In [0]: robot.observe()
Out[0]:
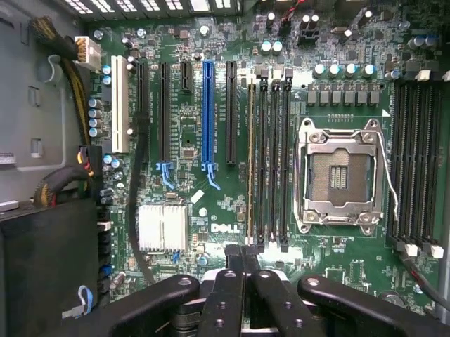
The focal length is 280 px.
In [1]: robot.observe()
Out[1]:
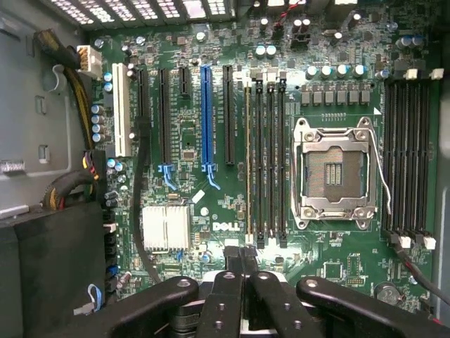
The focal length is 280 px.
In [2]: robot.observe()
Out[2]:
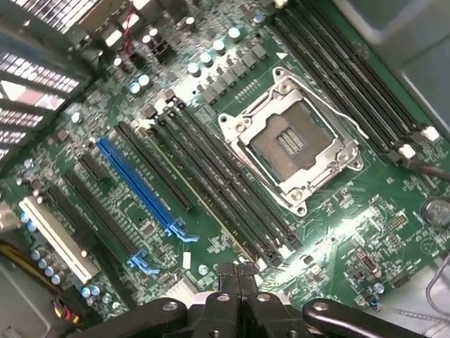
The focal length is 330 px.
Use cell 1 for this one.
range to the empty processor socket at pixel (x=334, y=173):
0.25 metres
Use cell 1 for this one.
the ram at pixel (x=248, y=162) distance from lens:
0.26 metres
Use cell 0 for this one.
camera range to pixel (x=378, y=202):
0.24 metres
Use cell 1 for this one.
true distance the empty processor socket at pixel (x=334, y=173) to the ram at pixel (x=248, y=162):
0.08 metres
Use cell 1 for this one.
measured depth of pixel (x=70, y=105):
0.25 metres
